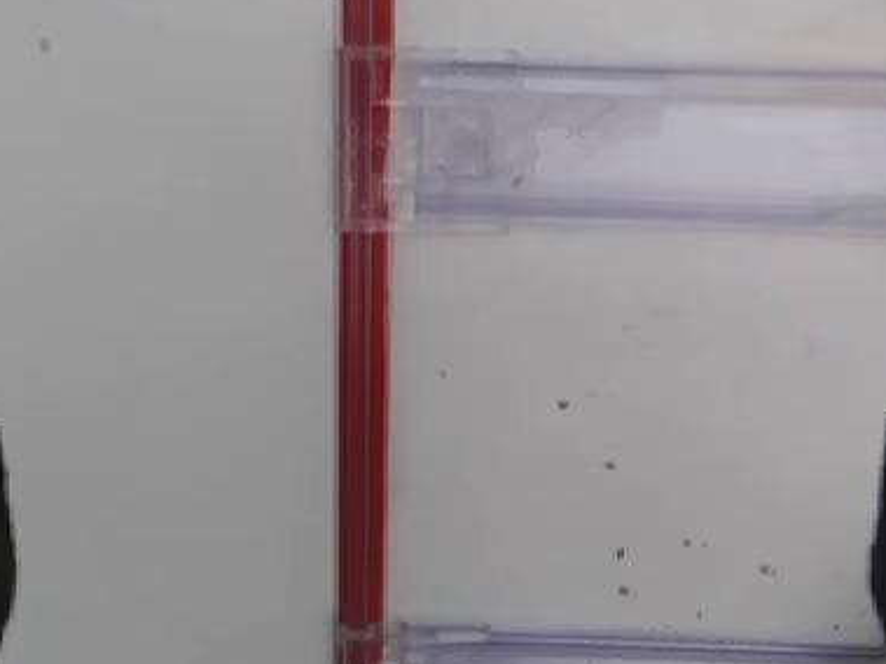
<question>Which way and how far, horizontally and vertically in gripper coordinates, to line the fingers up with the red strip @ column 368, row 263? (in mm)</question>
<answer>left by 15 mm; down by 26 mm</answer>
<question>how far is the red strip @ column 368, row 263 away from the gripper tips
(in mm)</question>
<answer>129 mm</answer>
